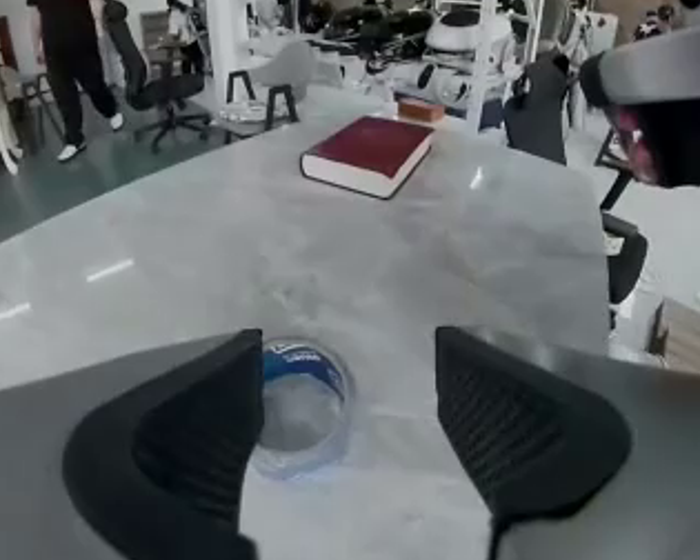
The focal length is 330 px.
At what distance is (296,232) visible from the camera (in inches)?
17.57

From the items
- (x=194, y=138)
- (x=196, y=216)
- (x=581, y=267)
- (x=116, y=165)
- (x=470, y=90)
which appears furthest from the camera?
(x=194, y=138)

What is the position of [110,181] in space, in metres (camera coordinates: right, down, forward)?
(-1.682, -0.583, 1.985)

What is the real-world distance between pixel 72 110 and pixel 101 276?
2.931m

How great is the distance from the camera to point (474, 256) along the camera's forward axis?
406mm

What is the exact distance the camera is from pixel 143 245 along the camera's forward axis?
422mm

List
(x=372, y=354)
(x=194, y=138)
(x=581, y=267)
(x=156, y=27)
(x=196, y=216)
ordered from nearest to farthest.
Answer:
(x=372, y=354) → (x=581, y=267) → (x=196, y=216) → (x=194, y=138) → (x=156, y=27)

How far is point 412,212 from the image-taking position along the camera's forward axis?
0.475 metres

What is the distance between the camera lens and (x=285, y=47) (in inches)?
61.01

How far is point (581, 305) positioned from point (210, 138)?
279.0 cm

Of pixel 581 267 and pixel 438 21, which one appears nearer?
pixel 581 267

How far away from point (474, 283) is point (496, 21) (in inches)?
52.68

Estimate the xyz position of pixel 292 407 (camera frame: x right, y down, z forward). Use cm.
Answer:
(-4.6, 10.7, 28.4)

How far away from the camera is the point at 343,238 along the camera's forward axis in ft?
1.428

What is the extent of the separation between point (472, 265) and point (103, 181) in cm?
253.2

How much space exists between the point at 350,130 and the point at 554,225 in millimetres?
391

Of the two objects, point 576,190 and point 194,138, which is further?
point 194,138

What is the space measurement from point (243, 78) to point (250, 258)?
1.757 metres

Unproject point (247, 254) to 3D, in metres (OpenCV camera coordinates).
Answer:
(-0.127, -0.028, 0.414)

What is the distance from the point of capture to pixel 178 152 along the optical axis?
2.298 meters

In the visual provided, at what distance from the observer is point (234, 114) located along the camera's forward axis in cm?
153.4

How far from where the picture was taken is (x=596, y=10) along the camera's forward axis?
3.598m

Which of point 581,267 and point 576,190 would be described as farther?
point 576,190
